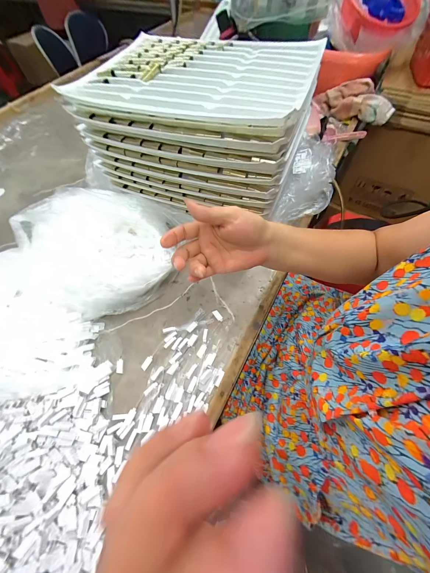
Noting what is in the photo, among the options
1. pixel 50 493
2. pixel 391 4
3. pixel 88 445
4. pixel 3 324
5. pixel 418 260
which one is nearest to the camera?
pixel 418 260

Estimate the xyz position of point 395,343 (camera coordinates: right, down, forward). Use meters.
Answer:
(0.170, 0.054, 0.205)

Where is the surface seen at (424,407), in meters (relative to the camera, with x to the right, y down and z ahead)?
(0.159, 0.092, 0.166)

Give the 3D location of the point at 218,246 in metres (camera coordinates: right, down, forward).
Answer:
(0.004, -0.050, 0.274)

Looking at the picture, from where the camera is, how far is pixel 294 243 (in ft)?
0.929

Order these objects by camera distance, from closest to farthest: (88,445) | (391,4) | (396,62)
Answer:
(88,445)
(391,4)
(396,62)

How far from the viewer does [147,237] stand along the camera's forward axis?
0.431 meters

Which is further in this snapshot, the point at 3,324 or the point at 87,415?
the point at 3,324

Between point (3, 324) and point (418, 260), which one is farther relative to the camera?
point (3, 324)

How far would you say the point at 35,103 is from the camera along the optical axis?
0.854 metres

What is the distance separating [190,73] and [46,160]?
0.575 m

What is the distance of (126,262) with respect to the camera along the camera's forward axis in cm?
41.7

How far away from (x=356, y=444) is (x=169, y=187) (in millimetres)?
489

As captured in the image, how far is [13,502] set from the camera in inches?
10.22

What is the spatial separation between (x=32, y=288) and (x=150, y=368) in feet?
0.836

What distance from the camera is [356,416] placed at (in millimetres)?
208

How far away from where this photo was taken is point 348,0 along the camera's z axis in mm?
631

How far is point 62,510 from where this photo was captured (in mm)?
276

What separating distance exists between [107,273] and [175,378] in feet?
0.713

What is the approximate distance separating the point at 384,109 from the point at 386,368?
81.4cm

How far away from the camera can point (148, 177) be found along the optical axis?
0.460 metres

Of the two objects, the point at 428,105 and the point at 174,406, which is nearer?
the point at 174,406
